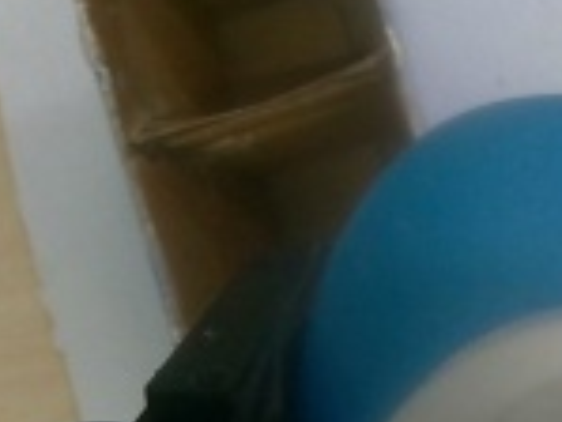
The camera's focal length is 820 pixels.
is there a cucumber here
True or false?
false

At which pixel can you see the carton, and how far away, in centimetres?
(x=235, y=73), 46.6 centimetres

